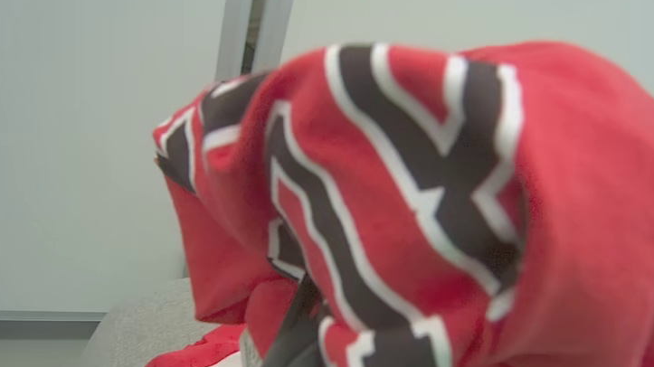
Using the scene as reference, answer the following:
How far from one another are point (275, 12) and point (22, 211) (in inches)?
17.69

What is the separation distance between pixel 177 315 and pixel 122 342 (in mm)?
49

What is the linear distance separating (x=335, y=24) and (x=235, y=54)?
143 millimetres

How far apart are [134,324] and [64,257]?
1.233ft

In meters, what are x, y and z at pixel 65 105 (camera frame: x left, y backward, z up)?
(0.337, -0.590, 0.100)

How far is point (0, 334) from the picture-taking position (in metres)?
0.69

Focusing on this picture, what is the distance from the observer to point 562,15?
717 mm

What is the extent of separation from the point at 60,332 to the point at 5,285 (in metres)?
0.12

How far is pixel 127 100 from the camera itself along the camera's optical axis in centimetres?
61.0

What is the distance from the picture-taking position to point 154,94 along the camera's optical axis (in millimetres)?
616

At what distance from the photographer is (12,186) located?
613mm

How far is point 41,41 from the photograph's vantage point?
55.3cm

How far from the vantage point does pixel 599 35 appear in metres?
0.75

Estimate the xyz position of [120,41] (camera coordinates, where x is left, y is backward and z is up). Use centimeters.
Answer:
(25.7, -57.8, 17.7)

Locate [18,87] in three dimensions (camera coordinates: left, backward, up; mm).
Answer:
(382, -566, 119)

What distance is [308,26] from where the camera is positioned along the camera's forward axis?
62.9 centimetres

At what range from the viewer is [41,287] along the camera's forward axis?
69.0 centimetres

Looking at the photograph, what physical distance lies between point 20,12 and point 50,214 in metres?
0.27
